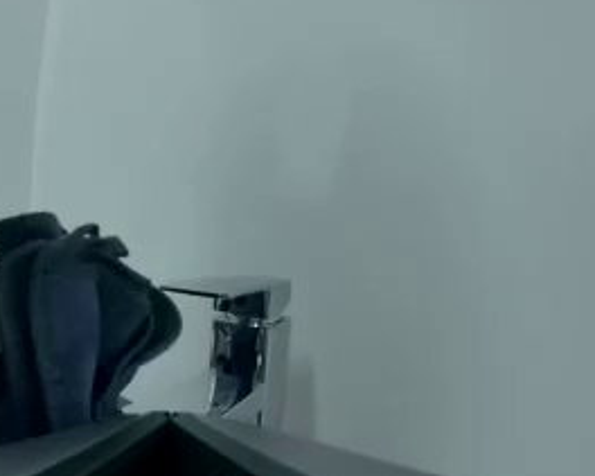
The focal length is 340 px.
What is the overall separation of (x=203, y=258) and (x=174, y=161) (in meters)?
0.111

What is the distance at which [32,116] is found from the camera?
48.4 centimetres

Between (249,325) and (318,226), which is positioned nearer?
(249,325)

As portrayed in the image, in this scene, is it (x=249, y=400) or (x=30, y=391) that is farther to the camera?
(x=249, y=400)

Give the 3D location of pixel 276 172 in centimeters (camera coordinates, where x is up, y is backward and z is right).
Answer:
(5.5, -29.0, -1.7)

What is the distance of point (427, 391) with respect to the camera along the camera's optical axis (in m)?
0.229

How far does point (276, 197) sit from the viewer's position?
0.951 feet

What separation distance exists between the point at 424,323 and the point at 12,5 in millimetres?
812

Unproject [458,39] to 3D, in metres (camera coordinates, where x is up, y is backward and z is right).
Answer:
(0.135, -0.230, 0.121)

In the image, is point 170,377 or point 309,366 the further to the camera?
point 170,377

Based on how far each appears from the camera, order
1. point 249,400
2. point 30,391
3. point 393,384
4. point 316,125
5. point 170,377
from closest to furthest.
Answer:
point 30,391
point 249,400
point 393,384
point 316,125
point 170,377

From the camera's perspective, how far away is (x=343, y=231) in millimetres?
264

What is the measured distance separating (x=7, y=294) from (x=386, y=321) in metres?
0.230

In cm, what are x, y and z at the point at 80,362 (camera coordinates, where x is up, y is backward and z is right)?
(-3.9, -8.4, -6.3)

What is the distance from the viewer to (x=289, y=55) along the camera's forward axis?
11.36 inches

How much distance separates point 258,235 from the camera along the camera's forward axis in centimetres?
29.6

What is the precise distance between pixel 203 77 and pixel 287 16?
103mm

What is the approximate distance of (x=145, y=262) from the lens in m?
0.353

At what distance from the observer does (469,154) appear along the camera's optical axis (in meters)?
0.229

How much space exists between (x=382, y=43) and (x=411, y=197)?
0.388 ft

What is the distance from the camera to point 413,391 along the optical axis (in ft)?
0.764

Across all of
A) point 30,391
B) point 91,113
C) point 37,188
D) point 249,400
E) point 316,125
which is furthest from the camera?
point 37,188

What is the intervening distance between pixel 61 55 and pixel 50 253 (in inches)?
23.52
